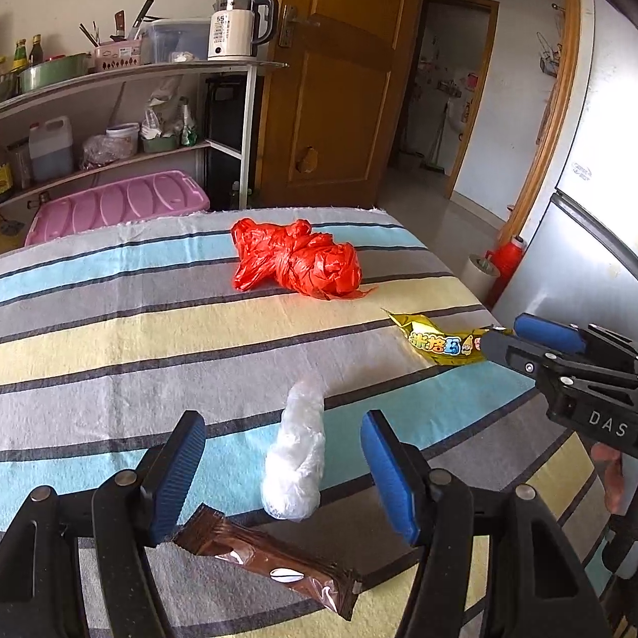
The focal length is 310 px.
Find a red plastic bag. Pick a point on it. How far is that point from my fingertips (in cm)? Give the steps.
Where the fingertips would meet: pixel (284, 415), depth ≈ 13.1 cm
Red plastic bag: pixel (304, 262), depth ≈ 20.8 cm
Ahead = object depth − fingertip depth = 20.8 − 13.1 = 7.7 cm
Right of the fingertips ≈ 1.3 cm
Down from the fingertips ≈ -8.4 cm
Straight-line distance = √(ahead² + right² + down²) = √(7.7² + 1.3² + (-8.4)²) = 11.5 cm
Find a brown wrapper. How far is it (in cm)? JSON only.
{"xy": [208, 534], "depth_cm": 10.9}
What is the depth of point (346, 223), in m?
0.339
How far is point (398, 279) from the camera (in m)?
0.275
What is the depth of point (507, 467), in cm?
15.1
